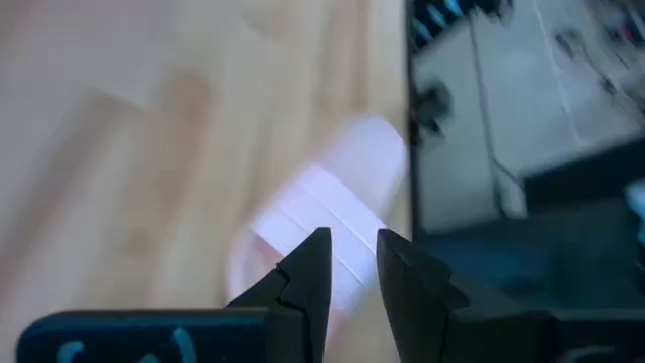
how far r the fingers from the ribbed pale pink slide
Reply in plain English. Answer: The Euclidean distance from the gripper fingertips to the ribbed pale pink slide is 15.0 centimetres.
